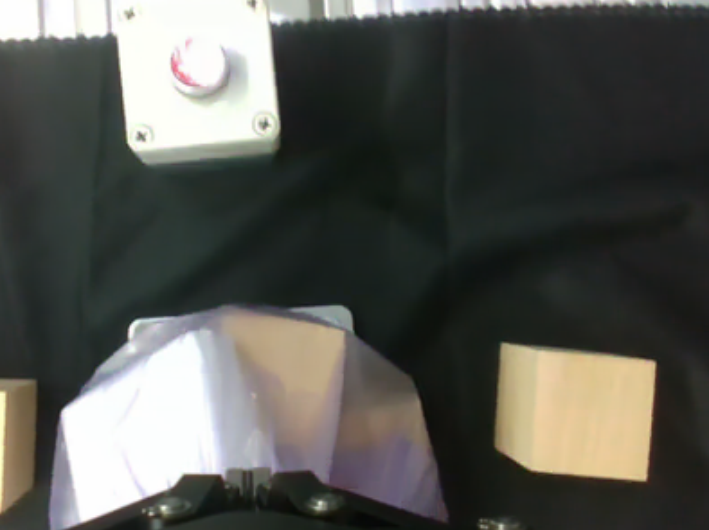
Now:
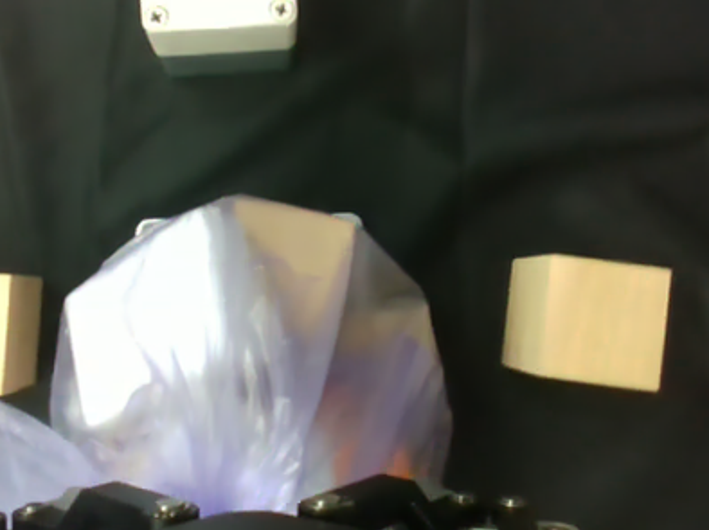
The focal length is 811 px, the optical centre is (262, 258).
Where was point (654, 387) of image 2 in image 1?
[642, 477]
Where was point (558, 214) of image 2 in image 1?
[544, 299]
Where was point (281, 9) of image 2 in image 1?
[264, 124]
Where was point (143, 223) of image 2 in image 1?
[135, 324]
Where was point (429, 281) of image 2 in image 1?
[419, 369]
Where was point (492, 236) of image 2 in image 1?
[480, 321]
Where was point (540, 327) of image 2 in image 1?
[530, 422]
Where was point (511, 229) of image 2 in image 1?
[499, 313]
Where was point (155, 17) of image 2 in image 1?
[140, 135]
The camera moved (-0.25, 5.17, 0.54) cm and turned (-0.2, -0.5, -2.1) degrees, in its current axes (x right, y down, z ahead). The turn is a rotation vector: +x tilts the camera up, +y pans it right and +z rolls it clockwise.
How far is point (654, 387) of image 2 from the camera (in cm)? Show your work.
Same point in image 1: (642, 477)
Lens distortion: small
Corrected for the turn = (642, 477) rotated by (0.2, 0.5, 2.1) degrees = (642, 489)
Parallax in y = 489 - 387 = 102 px
Pixels from centre = 489 - 258 = 231 px
Depth = (focal length * move down - pixels from centre * move ahead) / parallax = (811 * 5.17 - 231 * 0.54) / 102 = (4192.87 - 124.74) / 102 = 4068.13 / 102 = 39.9 cm
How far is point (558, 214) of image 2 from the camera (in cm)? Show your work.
Same point in image 1: (544, 299)
Lens distortion: small
Corrected for the turn = (544, 299) rotated by (0.2, 0.5, 2.1) degrees = (550, 307)
Parallax in y = 307 - 214 = 93 px
Pixels from centre = 307 - 258 = 49 px
Depth = (focal length * move down - pixels from centre * move ahead) / parallax = (811 * 5.17 - 49 * 0.54) / 93 = (4192.87 - 26.46) / 93 = 4166.41 / 93 = 44.8 cm
